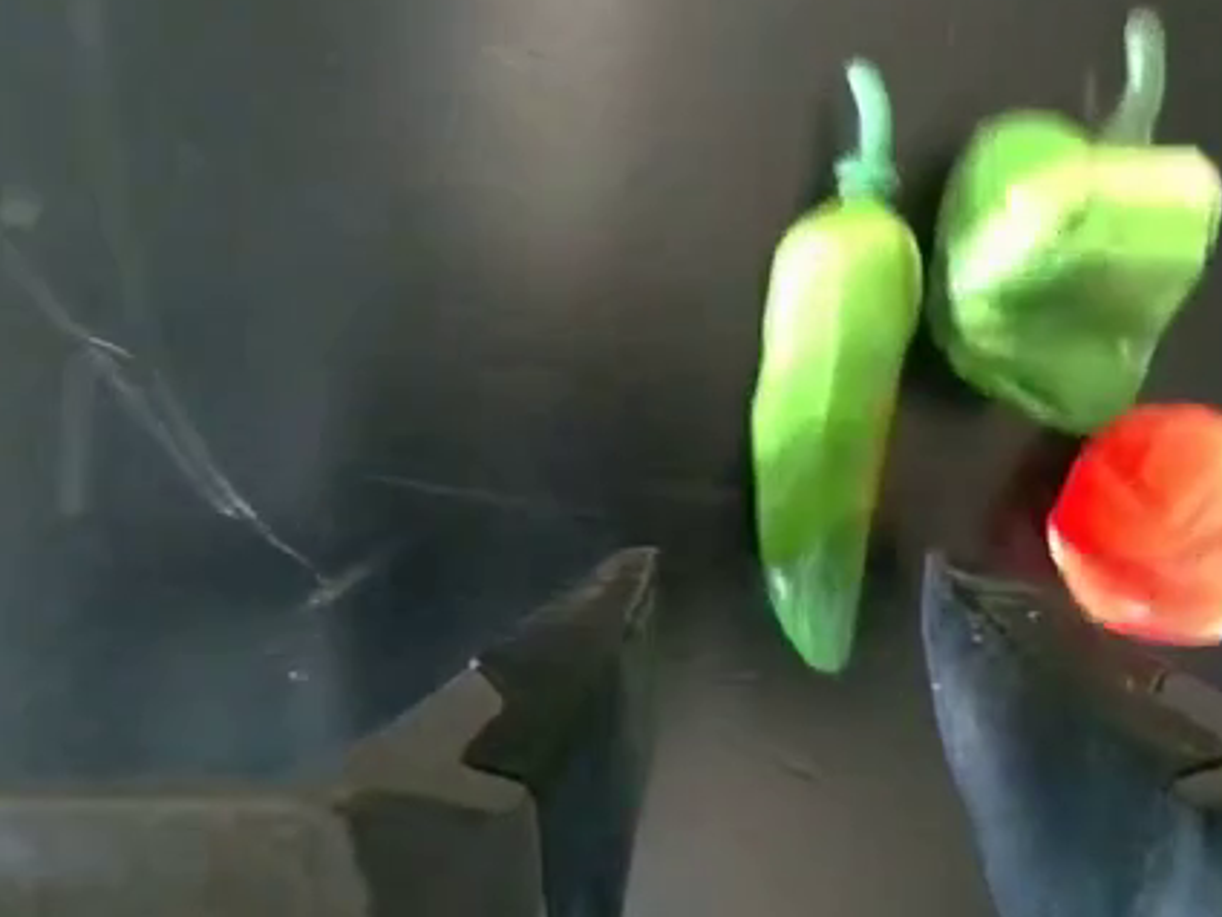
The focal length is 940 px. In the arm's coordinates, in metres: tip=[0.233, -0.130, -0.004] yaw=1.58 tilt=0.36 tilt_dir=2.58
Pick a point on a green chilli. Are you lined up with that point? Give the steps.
Green chilli: at (831, 428)
Spot straight below the gripper: (803, 597)
Error right in the image ≈ 0.000 m
Error up in the image ≈ 0.020 m
Image right, in the arm's axes = (cos(yaw), sin(yaw)) = (cos(1.58), sin(1.58)) = (-0.009, 1.000)
Image up, in the arm's axes = (-sin(yaw), cos(yaw)) = (-1.000, -0.009)
Move = error right · image right + error up · image up = 0.000 · (-0.009, 1.000) + 0.020 · (-1.000, -0.009) = (-0.020, 0.000) m
Goal = tip + move = (0.233, -0.130) + (-0.020, 0.000) = (0.213, -0.130) m
Distance to move = √((-0.020)² + 0.000²) = 0.02000 m
Lined up (within 0.02 m)? 0.02000 ≥ 0.02, so no
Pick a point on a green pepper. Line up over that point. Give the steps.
Green pepper: at (1079, 235)
Spot straight below the gripper: (803, 597)
Error right in the image ≈ 0.020 m
Error up in the image ≈ 0.039 m
Image right, in the arm's axes = (cos(yaw), sin(yaw)) = (cos(1.58), sin(1.58)) = (-0.009, 1.000)
Image up, in the arm's axes = (-sin(yaw), cos(yaw)) = (-1.000, -0.009)
Move = error right · image right + error up · image up = 0.020 · (-0.009, 1.000) + 0.039 · (-1.000, -0.009) = (-0.039, 0.020) m
Goal = tip + move = (0.233, -0.130) + (-0.039, 0.020) = (0.194, -0.110) m
Distance to move = √((-0.039)² + 0.020²) = 0.044 m
Lined up already (within 0.02 m)? 0.044 ≥ 0.02, so no
